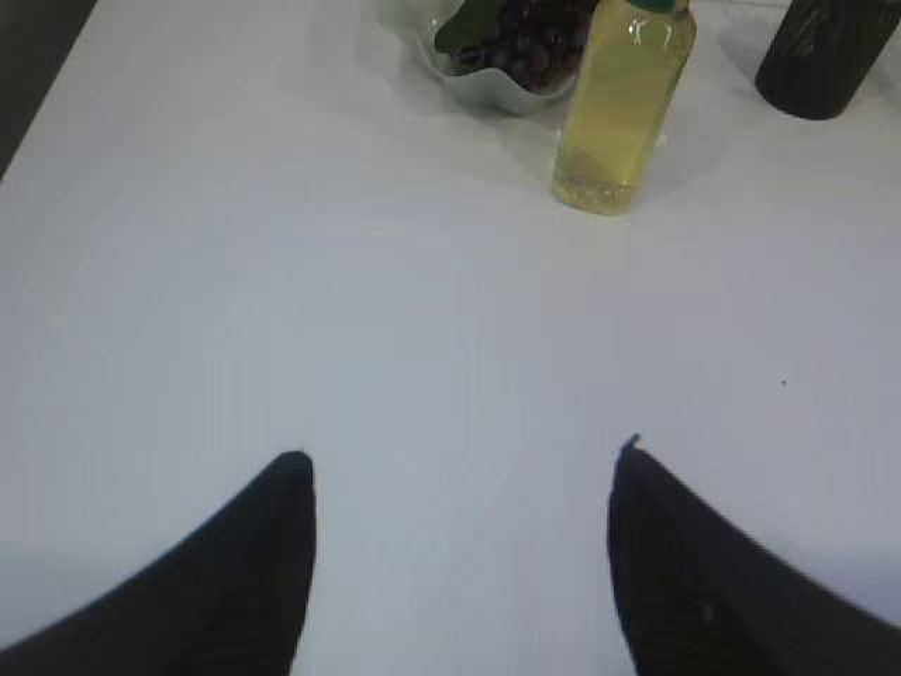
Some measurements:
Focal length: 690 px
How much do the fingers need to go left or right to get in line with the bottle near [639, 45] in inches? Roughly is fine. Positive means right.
4
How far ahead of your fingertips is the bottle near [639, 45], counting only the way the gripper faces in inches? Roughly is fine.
13
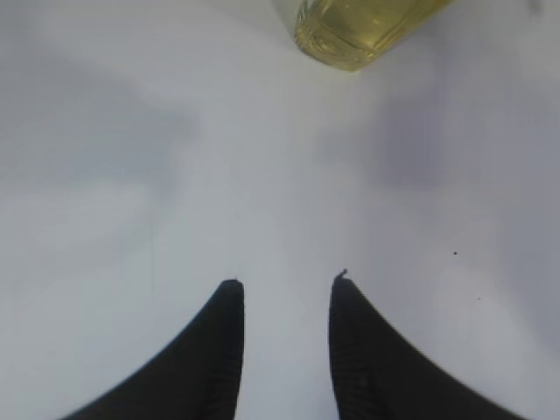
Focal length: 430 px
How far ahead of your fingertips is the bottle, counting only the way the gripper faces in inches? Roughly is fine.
8
